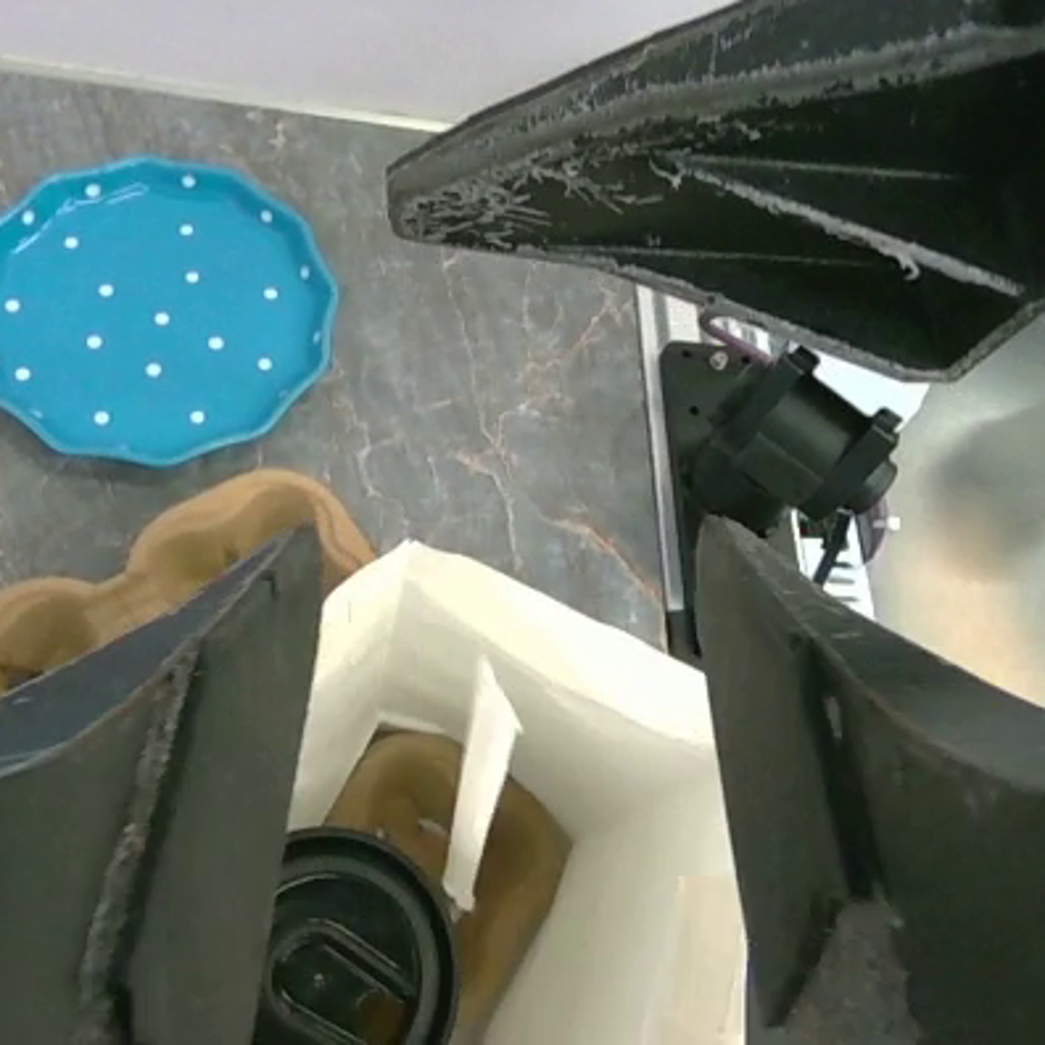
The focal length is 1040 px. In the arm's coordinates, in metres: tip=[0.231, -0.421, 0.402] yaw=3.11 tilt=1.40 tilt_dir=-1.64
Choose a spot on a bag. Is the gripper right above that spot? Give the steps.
Bag: at (637, 959)
Where the gripper would land: (354, 855)
Offset right in the picture ≈ 0.077 m
Offset up in the picture ≈ -0.049 m
Picture right, in the arm's axes = (cos(yaw), sin(yaw)) = (cos(3.11), sin(3.11)) = (-1.000, 0.032)
Picture up, in the arm's axes = (-sin(yaw), cos(yaw)) = (-0.032, -1.000)
Move = offset right × picture right + offset up × picture up = 0.077 × (-1.000, 0.032) + (-0.049) × (-0.032, -1.000) = (-0.075, 0.051) m
Target = tip + move = (0.231, -0.421) + (-0.075, 0.051) = (0.156, -0.370) m
Distance to move = √((-0.075)² + 0.051²) = 0.091 m
Lined up (within 0.02 m)? 0.091 ≥ 0.02, so no
